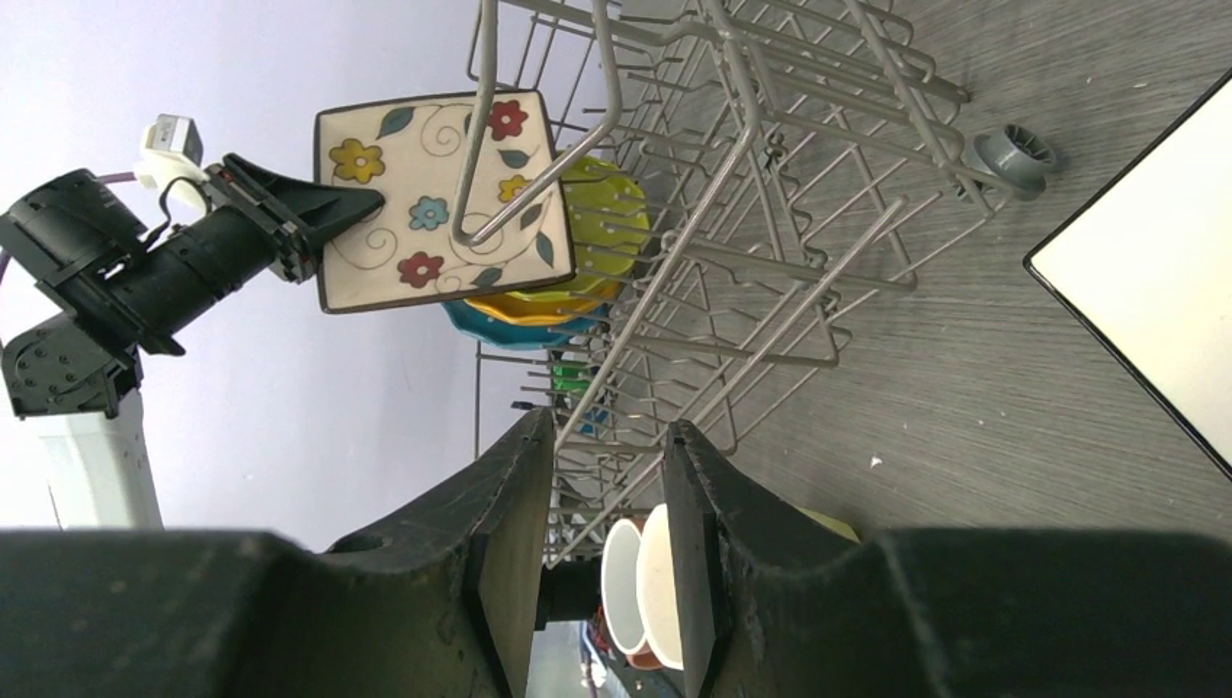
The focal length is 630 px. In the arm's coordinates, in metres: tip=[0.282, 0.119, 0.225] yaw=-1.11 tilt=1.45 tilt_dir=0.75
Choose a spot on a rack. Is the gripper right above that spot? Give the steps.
Rack: pixel (866, 199)
Where the gripper would land: (1152, 483)
Gap right in the image ~ -0.101 m
Gap up in the image ~ 0.185 m
Image right, in the arm's axes = (cos(yaw), sin(yaw)) = (cos(-1.11), sin(-1.11)) = (0.445, -0.896)
Image up, in the arm's axes = (-sin(yaw), cos(yaw)) = (0.896, 0.445)
Move = gap right * image right + gap up * image up = -0.101 * (0.445, -0.896) + 0.185 * (0.896, 0.445) = (0.121, 0.173) m
New position = tip + move = (0.282, 0.119) + (0.121, 0.173) = (0.403, 0.292) m
Length of the move = sqrt(0.121**2 + 0.173**2) = 0.211 m
Lined up (within 0.02 m)? 0.211 >= 0.02, so no
